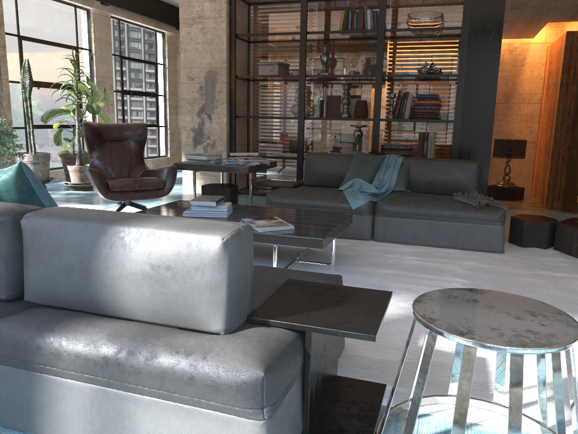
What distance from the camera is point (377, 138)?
6.05m

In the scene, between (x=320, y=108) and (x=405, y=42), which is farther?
(x=320, y=108)

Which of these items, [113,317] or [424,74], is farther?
[424,74]

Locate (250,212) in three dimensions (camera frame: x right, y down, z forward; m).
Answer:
(-0.29, -0.04, 3.78)

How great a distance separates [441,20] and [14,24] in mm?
5628

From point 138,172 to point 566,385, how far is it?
14.3 feet

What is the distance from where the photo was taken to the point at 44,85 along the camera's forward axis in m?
7.41

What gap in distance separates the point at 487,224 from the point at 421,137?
7.85 ft

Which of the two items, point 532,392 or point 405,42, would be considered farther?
point 405,42

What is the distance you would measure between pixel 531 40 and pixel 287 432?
36.0ft

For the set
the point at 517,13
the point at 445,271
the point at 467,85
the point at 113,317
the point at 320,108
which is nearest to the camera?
the point at 113,317

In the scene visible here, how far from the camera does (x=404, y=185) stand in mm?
4516

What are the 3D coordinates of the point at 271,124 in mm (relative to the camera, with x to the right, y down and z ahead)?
(-252, -1306, 7083)

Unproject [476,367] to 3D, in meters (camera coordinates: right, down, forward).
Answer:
(0.79, 0.63, 2.12)

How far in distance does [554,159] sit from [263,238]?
24.8 ft

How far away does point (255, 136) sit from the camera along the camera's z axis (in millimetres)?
7185

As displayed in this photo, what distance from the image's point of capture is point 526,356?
2.22m

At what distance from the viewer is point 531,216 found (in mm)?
4329

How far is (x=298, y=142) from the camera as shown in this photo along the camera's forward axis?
6.36 metres

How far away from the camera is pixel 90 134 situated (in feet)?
16.4

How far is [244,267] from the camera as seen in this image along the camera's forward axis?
1543 millimetres

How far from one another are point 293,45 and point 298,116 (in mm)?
1169

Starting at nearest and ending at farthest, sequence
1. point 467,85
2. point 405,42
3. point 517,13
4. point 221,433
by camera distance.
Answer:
1. point 221,433
2. point 467,85
3. point 405,42
4. point 517,13
